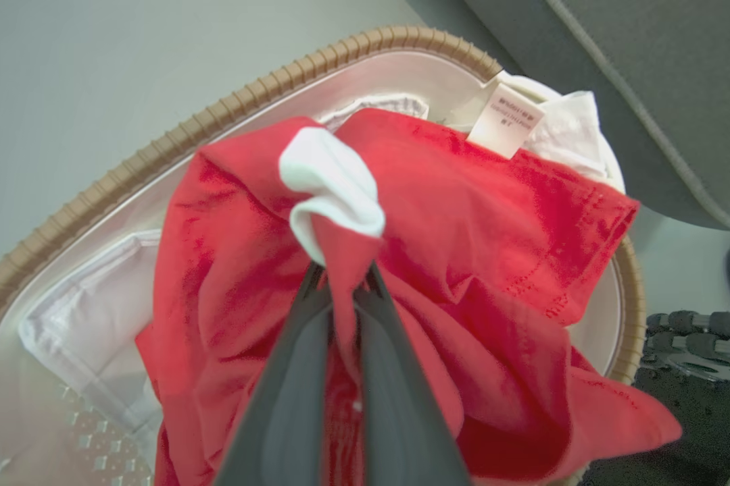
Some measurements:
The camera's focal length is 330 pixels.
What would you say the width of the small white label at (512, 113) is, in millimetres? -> Approx. 26 mm.
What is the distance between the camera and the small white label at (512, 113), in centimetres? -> Approx. 16.5 cm.
